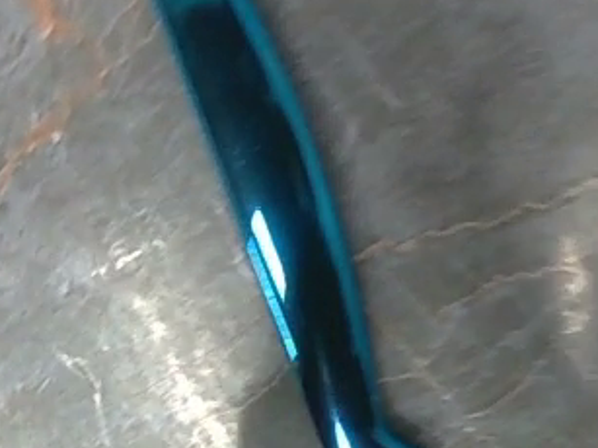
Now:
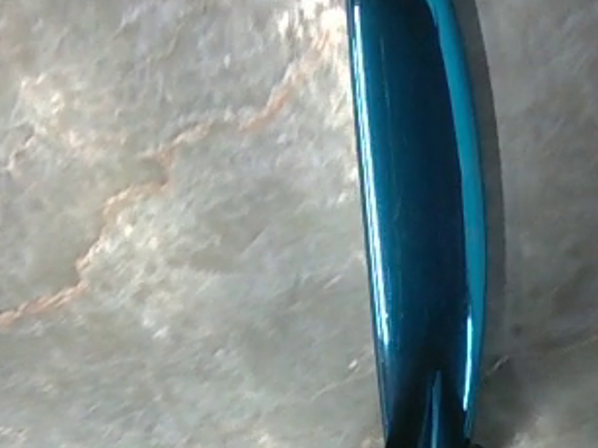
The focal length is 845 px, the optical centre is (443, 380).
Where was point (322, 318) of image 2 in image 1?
[41, 423]
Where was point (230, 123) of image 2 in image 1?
out of view
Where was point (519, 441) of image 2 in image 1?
out of view
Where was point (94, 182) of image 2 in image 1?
out of view
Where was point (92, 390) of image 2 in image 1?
out of view
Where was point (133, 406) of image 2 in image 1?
out of view
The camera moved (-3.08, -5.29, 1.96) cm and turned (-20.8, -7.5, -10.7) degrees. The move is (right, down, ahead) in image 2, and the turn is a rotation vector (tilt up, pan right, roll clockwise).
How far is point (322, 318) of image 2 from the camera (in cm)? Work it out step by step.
Same point in image 1: (41, 423)
Lens distortion: small
Without the rotation = (41, 423) rotated by (20.8, 7.5, 10.7) degrees = (177, 47)
Parallax in y = 47 − 318 = -271 px
Pixels from centre = 47 − 380 = -333 px
Depth = (focal length × move down − pixels from centre × move ahead) / parallax = (845 × (-5.29) − (-333) × 1.96) / (-271) = (-4470.05 − (-652.68)) / (-271) = -3817.37 / (-271) = 14.1 cm
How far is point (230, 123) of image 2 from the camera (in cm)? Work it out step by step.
Same point in image 1: out of view, so can't triangulate
Estimated depth ≈ 12.2 cm
